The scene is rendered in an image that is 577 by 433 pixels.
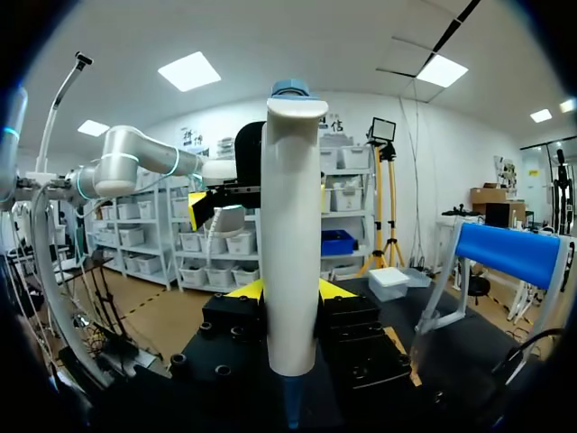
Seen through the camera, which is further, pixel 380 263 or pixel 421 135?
pixel 421 135

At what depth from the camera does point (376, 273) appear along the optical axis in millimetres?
581

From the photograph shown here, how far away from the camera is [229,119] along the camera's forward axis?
2426 millimetres

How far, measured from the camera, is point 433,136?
219.9 centimetres

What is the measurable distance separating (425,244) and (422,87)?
2.315m

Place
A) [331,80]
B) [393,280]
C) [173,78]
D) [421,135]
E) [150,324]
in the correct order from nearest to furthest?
[393,280], [150,324], [173,78], [331,80], [421,135]

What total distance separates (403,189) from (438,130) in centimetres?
131.0

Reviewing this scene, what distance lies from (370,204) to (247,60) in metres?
2.215

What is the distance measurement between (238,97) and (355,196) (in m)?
2.143

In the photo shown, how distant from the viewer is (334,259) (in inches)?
87.76

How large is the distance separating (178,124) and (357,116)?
9.086 ft

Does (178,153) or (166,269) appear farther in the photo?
(166,269)

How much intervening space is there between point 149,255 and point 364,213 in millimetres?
3140

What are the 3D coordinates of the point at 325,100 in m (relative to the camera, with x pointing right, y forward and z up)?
(0.467, 2.303, 1.523)

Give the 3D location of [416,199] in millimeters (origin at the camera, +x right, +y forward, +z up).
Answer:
(1726, 2228, 147)

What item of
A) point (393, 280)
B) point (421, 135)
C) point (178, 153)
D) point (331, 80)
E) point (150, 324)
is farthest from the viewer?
point (421, 135)

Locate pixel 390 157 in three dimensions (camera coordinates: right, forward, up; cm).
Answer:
(106.3, 180.4, 57.2)

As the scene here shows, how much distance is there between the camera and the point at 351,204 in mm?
1821

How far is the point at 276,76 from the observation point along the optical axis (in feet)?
6.328

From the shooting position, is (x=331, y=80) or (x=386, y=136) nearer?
(x=386, y=136)

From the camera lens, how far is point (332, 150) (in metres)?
1.842

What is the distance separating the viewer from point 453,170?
7.183ft

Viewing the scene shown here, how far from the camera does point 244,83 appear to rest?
2.021 meters
